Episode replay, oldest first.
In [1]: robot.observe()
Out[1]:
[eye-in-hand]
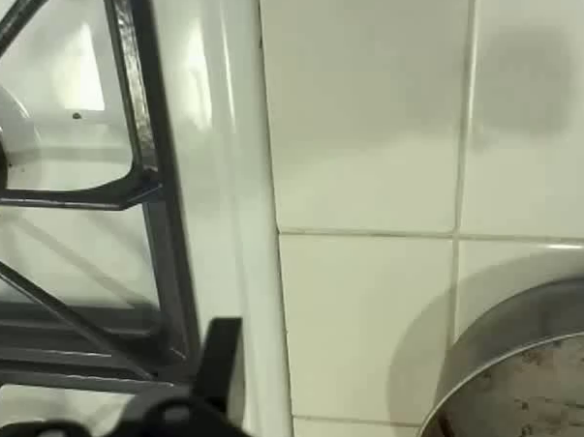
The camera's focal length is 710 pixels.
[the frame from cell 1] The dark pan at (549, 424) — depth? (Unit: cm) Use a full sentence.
The distance from the camera to the dark pan at (549, 424) is 34.1 centimeters.
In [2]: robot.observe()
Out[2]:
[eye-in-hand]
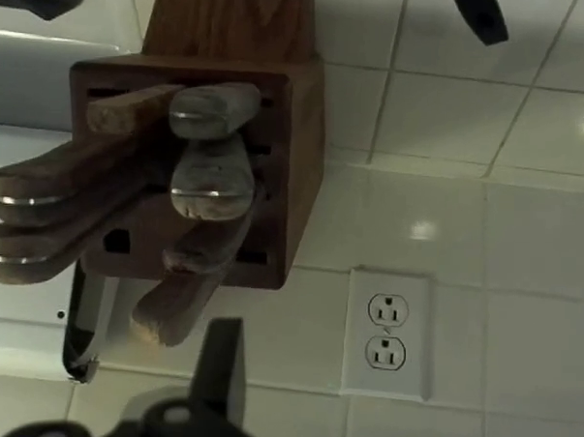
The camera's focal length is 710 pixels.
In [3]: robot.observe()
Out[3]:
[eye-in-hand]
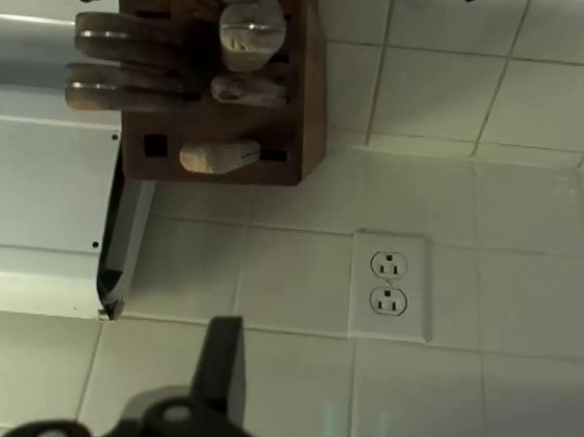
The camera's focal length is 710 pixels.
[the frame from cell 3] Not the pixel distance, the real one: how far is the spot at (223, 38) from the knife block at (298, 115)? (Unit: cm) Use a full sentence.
The actual distance between the spot at (223, 38) and the knife block at (298, 115) is close to 12.5 centimeters.
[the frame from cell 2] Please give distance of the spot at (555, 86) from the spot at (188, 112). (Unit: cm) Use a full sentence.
The real-world distance between the spot at (555, 86) and the spot at (188, 112) is approximately 38.0 centimeters.
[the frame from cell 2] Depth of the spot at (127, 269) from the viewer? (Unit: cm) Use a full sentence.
Judging by eye, the spot at (127, 269) is 39.4 centimeters from the camera.
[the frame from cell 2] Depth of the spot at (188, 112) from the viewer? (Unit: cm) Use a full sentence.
The distance between the camera and the spot at (188, 112) comes out to 26.7 centimeters.
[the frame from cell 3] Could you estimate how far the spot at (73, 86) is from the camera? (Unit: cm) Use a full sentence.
From the lens, the spot at (73, 86) is about 32.2 centimeters away.
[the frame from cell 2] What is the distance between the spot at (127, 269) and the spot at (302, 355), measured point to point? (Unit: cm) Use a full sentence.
The spot at (302, 355) lies at a distance from the spot at (127, 269) of about 22.9 centimeters.
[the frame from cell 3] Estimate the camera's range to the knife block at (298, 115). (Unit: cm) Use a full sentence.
In camera coordinates, the knife block at (298, 115) has a depth of 44.0 centimeters.
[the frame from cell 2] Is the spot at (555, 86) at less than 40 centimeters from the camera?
No
